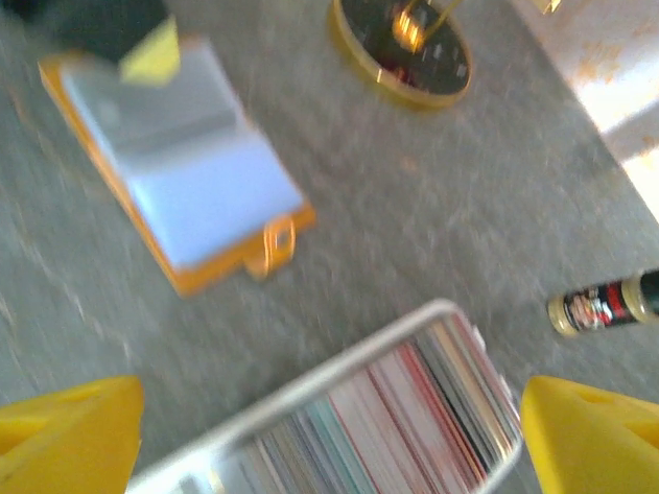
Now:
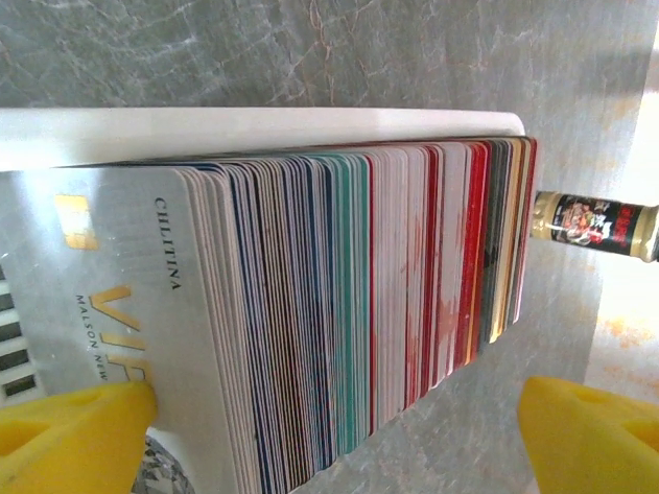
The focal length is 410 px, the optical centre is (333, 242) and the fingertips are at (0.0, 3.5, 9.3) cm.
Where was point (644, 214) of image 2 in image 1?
[624, 286]
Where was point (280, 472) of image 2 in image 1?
out of view
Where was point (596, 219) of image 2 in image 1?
[595, 304]
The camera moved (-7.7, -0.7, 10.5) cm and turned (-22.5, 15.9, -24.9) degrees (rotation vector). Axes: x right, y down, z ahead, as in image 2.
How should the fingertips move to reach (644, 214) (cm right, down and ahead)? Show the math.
In image 1: (624, 286)
Lens distortion: small
Without the rotation = (624, 286) rotated by (22.5, -15.9, 24.9) degrees = (472, 212)
Shift in x = 472 - 644 = -172 px
Pixels from centre = 472 - 333 = 139 px
Depth = (focal length * move right - pixels from centre * move ahead) / shift = (410 * (-7.7) - 139 * 10.5) / (-172) = (-3157 - 1459.5) / (-172) = -4616.5 / (-172) = 26.8 cm
Right of the camera ≈ 20.6 cm
Down from the camera ≈ -1.8 cm
From the fingertips = (right, down, depth) - fingertips = (20.6, -1.8, 26.8) - (0.0, 3.5, 9.3) = (20.6, -5.3, 17.5) cm
Between the fingers? no
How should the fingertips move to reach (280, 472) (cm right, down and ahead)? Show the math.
In image 1: out of view, so can't triangulate
Depth ≈ 9.8 cm
Right of the camera = (x - centre x) * depth / focal length = (280 - 333) * 9.8 / 410 = -1.3 cm
Down from the camera = (y - centre y) * depth / focal length = (472 - 242) * 9.8 / 410 = 5.5 cm
From the fingertips = (right, down, depth) - fingertips = (-1.3, 5.5, 9.8) - (0.0, 3.5, 9.3) = (-1.3, 2.0, 0.5) cm
Between the fingers? no
